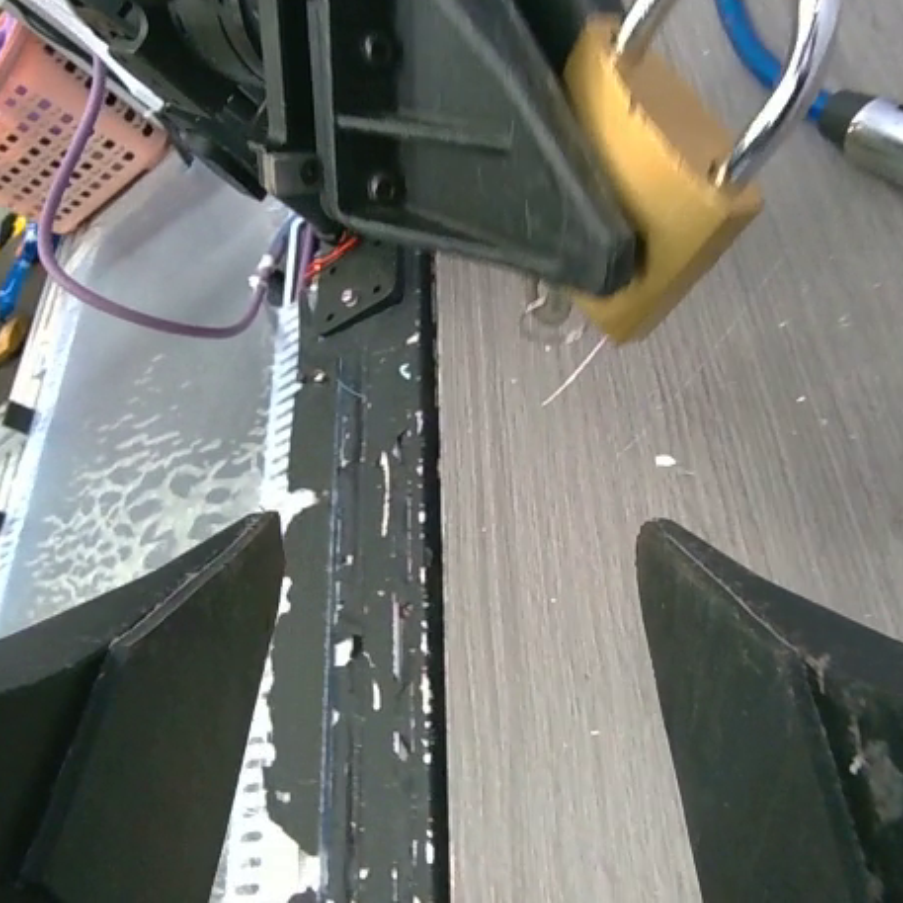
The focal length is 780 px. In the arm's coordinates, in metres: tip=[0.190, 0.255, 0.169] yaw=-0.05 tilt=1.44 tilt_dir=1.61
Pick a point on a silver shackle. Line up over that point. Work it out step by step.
Silver shackle: pixel (789, 101)
Where the gripper would land: (733, 689)
Gap right in the picture ≈ 0.078 m
Gap up in the picture ≈ 0.042 m
Picture right, in the arm's axes = (cos(yaw), sin(yaw)) = (cos(-0.05), sin(-0.05)) = (0.999, -0.050)
Picture up, in the arm's axes = (-sin(yaw), cos(yaw)) = (0.050, 0.999)
Move = gap right × picture right + gap up × picture up = 0.078 × (0.999, -0.050) + 0.042 × (0.050, 0.999) = (0.080, 0.038) m
Goal = tip + move = (0.190, 0.255) + (0.080, 0.038) = (0.270, 0.293) m
Length of the move = √(0.080² + 0.038²) = 0.089 m
Lined up to begin with (within 0.02 m)? 0.089 ≥ 0.02, so no
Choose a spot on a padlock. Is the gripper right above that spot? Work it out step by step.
Padlock: pixel (674, 166)
Where the gripper would land: (733, 689)
Gap right in the picture ≈ 0.059 m, after correcting for the viewing angle (in raw pixels, the point is left of the landing spot)
Gap up in the picture ≈ 0.044 m
Picture right, in the arm's axes = (cos(yaw), sin(yaw)) = (cos(-0.05), sin(-0.05)) = (0.999, -0.050)
Picture up, in the arm's axes = (-sin(yaw), cos(yaw)) = (0.050, 0.999)
Move = gap right × picture right + gap up × picture up = 0.059 × (0.999, -0.050) + 0.044 × (0.050, 0.999) = (0.061, 0.041) m
Goal = tip + move = (0.190, 0.255) + (0.061, 0.041) = (0.251, 0.296) m
Length of the move = √(0.061² + 0.041²) = 0.073 m
Lined up (within 0.02 m)? 0.073 ≥ 0.02, so no
